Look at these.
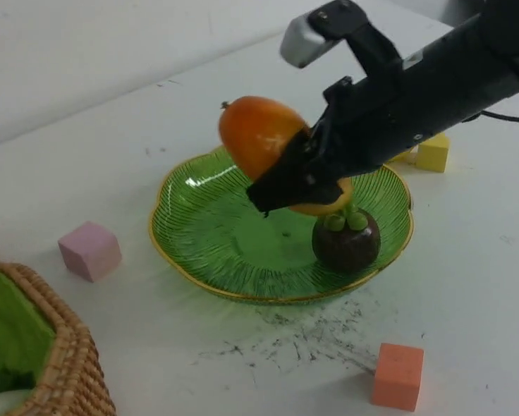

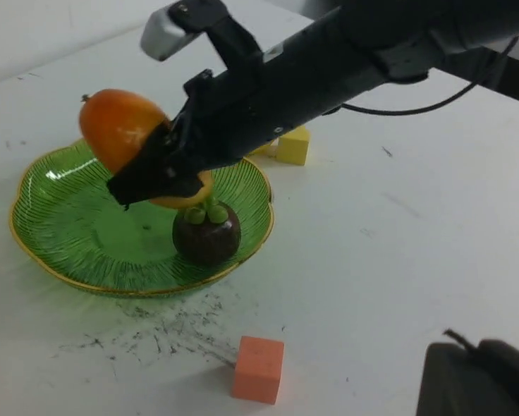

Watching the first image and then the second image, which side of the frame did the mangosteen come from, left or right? Right
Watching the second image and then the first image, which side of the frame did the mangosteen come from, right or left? Left
